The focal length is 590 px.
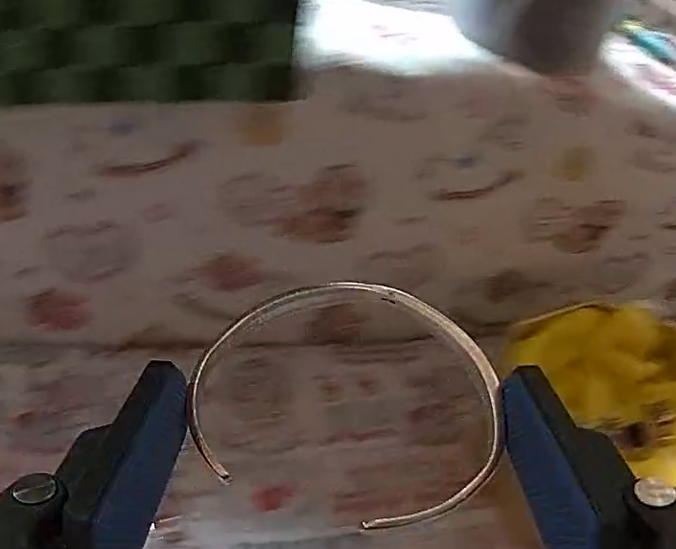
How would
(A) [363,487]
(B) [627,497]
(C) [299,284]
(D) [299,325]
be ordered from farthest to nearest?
(D) [299,325] > (C) [299,284] > (A) [363,487] > (B) [627,497]

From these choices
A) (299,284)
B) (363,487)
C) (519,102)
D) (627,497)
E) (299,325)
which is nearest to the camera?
(627,497)

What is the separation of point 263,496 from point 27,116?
17.1 centimetres

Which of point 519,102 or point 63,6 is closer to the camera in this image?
point 63,6

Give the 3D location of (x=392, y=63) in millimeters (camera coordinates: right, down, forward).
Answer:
(20, -76, 202)

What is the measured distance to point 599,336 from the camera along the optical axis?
0.846 feet

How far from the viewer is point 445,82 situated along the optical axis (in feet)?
0.672

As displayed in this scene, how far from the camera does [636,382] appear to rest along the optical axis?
0.261 metres

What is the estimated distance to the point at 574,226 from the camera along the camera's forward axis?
0.266 m

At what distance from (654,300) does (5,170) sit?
0.349 metres

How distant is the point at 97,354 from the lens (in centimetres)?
26.2

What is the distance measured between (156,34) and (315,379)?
0.173 m

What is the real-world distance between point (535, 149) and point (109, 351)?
21.3 centimetres

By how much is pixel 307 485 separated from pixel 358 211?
0.115m

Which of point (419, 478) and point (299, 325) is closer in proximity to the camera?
point (419, 478)

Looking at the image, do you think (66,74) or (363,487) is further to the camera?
(363,487)

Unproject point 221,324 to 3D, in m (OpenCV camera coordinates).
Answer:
(-0.054, 0.024, 0.271)

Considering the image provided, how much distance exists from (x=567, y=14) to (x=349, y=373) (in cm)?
18.7

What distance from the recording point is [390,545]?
215 millimetres

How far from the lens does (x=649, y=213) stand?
0.263m

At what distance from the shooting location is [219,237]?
0.767 ft

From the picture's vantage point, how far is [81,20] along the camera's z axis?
0.141m

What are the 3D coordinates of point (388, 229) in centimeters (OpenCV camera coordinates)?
(2.1, -1.9, 24.5)
